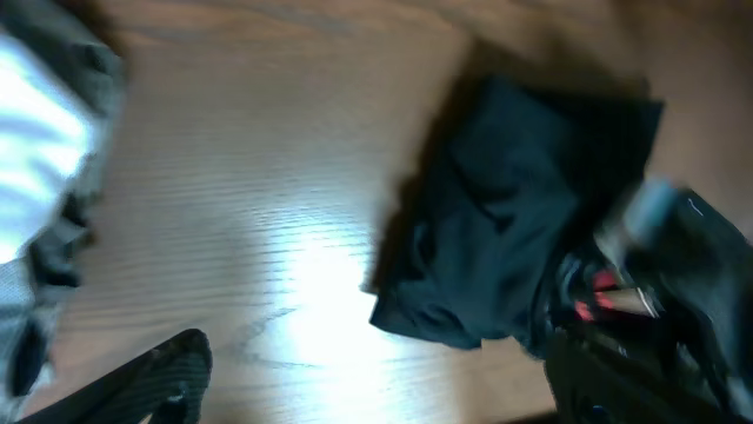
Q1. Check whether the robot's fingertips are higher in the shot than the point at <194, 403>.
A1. Yes.

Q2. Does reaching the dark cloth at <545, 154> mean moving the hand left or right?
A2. Easy: right.

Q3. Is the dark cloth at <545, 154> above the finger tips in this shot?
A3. Yes.

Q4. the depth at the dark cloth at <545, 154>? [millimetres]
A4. Somewhere near 258mm.

